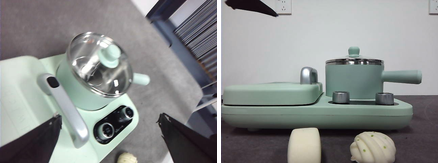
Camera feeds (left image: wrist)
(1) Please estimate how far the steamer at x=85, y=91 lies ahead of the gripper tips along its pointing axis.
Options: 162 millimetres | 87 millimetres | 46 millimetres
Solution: 162 millimetres
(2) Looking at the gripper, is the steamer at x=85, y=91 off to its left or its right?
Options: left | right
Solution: left
